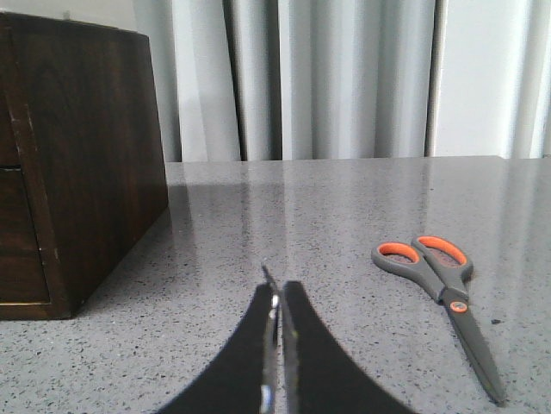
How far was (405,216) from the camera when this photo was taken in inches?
18.96

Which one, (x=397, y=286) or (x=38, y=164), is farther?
(x=397, y=286)

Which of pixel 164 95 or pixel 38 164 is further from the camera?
pixel 164 95

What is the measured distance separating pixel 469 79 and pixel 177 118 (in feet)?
1.669

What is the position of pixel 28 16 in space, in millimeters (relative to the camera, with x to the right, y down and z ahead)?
(-156, -113, 264)

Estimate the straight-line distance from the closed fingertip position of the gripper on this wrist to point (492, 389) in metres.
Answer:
0.174

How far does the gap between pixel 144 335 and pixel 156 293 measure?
0.053 metres

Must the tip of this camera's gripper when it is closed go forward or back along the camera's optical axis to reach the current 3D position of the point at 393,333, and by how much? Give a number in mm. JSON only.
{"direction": "forward", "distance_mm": 165}

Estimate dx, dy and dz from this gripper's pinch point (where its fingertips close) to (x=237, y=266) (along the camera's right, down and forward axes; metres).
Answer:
(-0.038, 0.030, 0.263)

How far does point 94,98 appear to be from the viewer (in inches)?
13.55

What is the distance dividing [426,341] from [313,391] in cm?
23.3

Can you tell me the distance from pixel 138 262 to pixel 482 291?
11.60 inches

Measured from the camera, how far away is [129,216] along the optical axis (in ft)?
1.363

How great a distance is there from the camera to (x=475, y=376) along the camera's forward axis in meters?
0.243

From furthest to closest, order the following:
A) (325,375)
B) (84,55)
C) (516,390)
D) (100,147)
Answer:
(100,147), (84,55), (516,390), (325,375)

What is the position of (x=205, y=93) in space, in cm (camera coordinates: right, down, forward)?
(-12.6, -17.9, 72.4)

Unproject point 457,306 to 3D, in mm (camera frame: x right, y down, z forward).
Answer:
(123, 75, 293)

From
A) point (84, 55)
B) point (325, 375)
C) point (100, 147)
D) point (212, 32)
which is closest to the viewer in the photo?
point (325, 375)

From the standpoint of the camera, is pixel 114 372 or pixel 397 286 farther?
pixel 397 286

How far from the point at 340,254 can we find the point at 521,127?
49.8cm

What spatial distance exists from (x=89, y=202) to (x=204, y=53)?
436mm

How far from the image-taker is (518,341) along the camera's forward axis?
0.270m

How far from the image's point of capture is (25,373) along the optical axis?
0.846 ft

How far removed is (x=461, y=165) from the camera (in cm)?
68.6

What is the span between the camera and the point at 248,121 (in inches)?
29.64

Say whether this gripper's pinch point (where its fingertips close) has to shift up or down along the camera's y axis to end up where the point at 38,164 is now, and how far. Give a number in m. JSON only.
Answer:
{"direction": "up", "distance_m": 0.053}

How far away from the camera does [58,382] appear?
0.250 m
